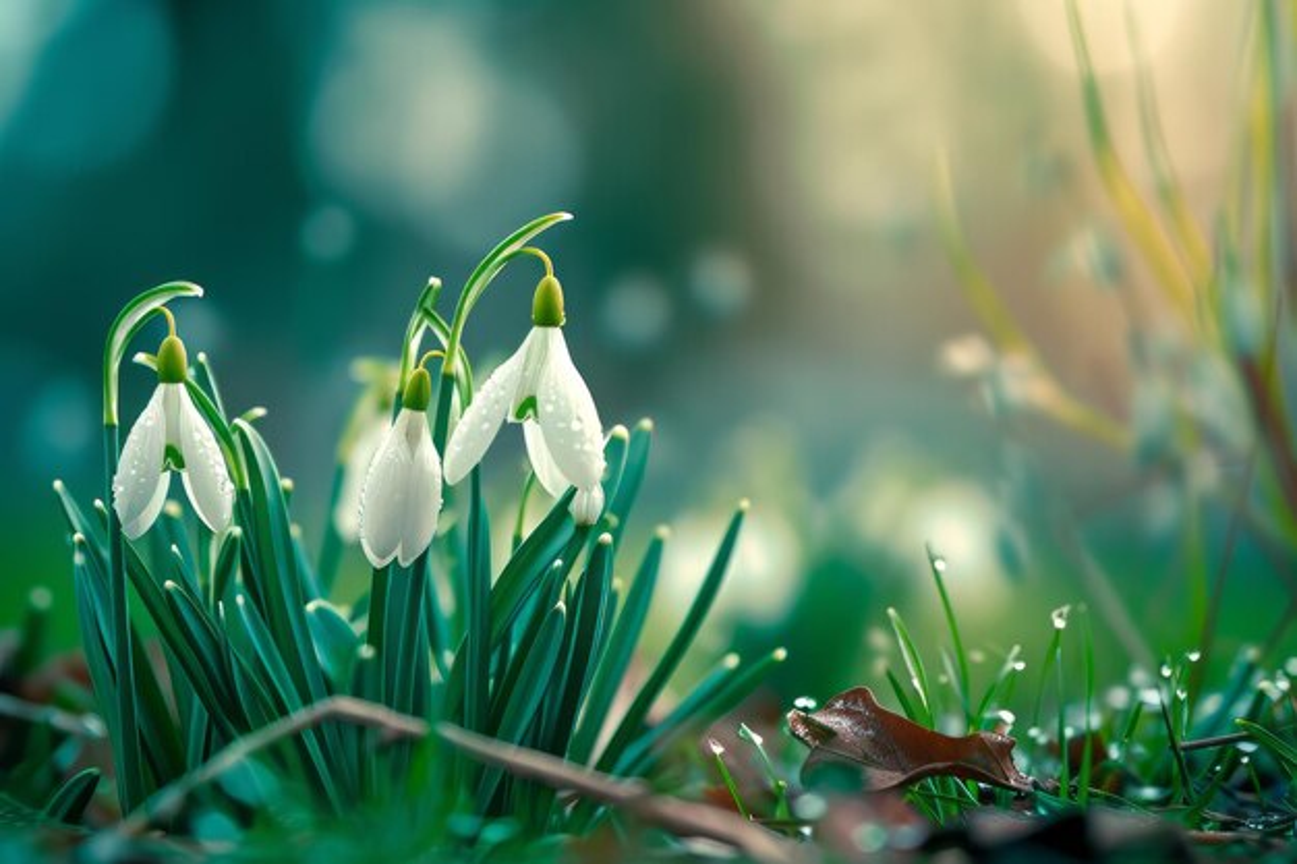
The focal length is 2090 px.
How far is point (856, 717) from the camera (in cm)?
42.3
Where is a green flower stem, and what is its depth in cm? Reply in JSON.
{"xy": [117, 539], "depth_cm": 40.4}
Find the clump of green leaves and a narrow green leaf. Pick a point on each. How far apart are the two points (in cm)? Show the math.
Clump of green leaves: pixel (380, 655), depth ≈ 41.3 cm
Narrow green leaf: pixel (674, 645), depth ≈ 43.9 cm
Offset in the image plane ≈ 5.9 cm
Depth offset = 43.9 - 41.3 = 2.6 cm
Distance = √(offset in the image plane² + depth offset²) = √(5.9² + 2.6²) = 6.4 cm
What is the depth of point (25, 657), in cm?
60.4
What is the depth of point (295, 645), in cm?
42.3
